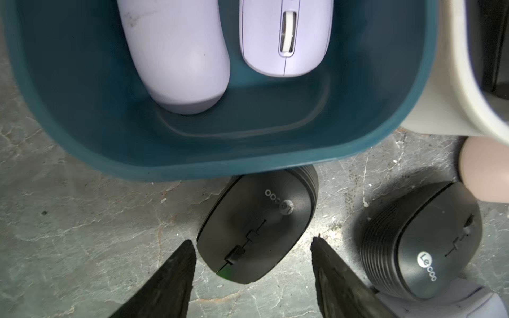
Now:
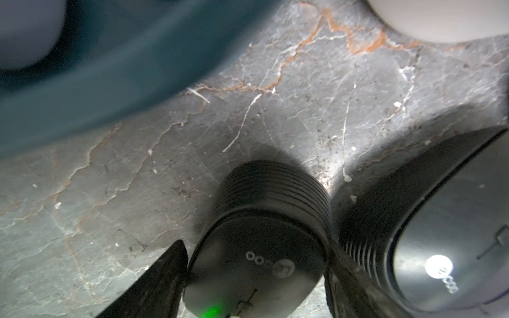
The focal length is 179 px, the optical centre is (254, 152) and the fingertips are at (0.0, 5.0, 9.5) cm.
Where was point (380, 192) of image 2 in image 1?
[386, 212]
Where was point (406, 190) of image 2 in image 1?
[402, 211]
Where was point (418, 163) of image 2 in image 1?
[408, 197]
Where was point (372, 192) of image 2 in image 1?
[381, 213]
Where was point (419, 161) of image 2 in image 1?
[408, 196]
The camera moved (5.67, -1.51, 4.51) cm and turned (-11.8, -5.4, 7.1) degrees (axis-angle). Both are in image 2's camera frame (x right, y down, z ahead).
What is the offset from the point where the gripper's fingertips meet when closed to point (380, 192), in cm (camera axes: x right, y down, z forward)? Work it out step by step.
Same point in image 1: (386, 212)
Lens distortion: small
Without the rotation = (386, 212) rotated by (11.8, 5.4, -7.1) degrees = (413, 158)
Parallax in y = 158 - 192 = -34 px
Pixels from centre = 158 - 152 = 6 px
Depth = (focal length * move down - pixels from centre * move ahead) / parallax = (179 * (-1.51) - 6 * 4.51) / (-34) = (-270.29 - 27.06) / (-34) = -297.35 / (-34) = 8.7 cm
Right of the camera = (x - centre x) * depth / focal length = (380 - 254) * 8.7 / 179 = 6.1 cm
Down from the camera = (y - centre y) * depth / focal length = (192 - 152) * 8.7 / 179 = 1.9 cm
Offset = (right, down, depth) - fingertips = (6.1, 1.9, 8.7) - (0.0, 5.0, 9.5) = (6.1, -3.1, -0.8) cm
Between the fingers? no
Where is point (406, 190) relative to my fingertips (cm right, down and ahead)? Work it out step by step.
Same point in image 1: (402, 211)
Lens distortion: small, but non-square pixels can throw off triangulation
Depth by eye ~ 7.6 cm
Right of the camera = (x - centre x) * depth / focal length = (406 - 254) * 7.6 / 179 = 6.5 cm
Down from the camera = (y - centre y) * depth / focal length = (190 - 152) * 7.6 / 179 = 1.6 cm
Offset = (right, down, depth) - fingertips = (6.5, 1.6, 7.6) - (0.0, 5.0, 9.5) = (6.5, -3.4, -1.9) cm
Between the fingers? no
